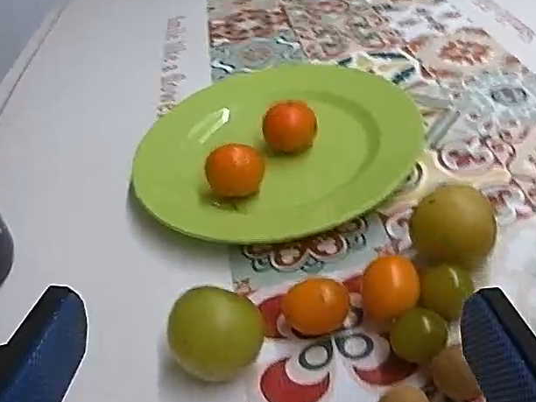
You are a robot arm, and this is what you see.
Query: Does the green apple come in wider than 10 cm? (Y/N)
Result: N
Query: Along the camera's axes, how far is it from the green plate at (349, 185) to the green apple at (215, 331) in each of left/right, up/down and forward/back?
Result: 7.7 cm left, 6.1 cm down and 11.5 cm back
